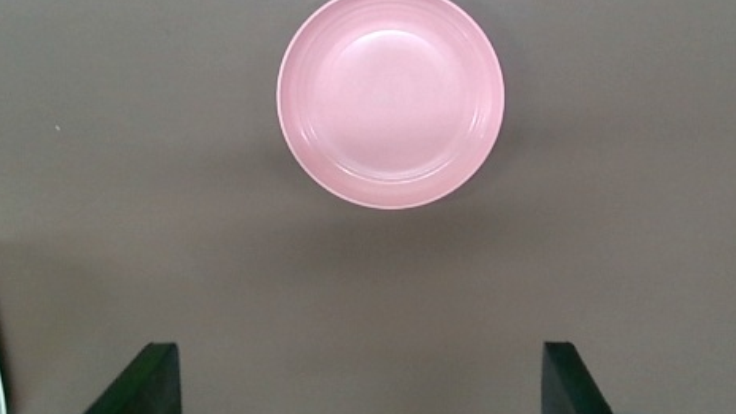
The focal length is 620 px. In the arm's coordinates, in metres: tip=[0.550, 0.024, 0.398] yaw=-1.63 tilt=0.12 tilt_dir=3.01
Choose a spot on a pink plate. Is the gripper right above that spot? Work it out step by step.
Pink plate: at (391, 97)
Going straight down, the gripper lands at: (394, 100)
Gap right in the image ~ -0.003 m
Gap up in the image ~ 0.004 m
Image right, in the arm's axes = (cos(yaw), sin(yaw)) = (cos(-1.63), sin(-1.63)) = (-0.059, -0.998)
Image up, in the arm's axes = (-sin(yaw), cos(yaw)) = (0.998, -0.059)
Move = gap right * image right + gap up * image up = -0.003 * (-0.059, -0.998) + 0.004 * (0.998, -0.059) = (0.004, 0.003) m
Target = tip + move = (0.550, 0.024) + (0.004, 0.003) = (0.554, 0.027) m
Distance to move = sqrt(0.004**2 + 0.003**2) = 0.005 m
Lined up (within 0.02 m)? 0.005 < 0.02, so yes
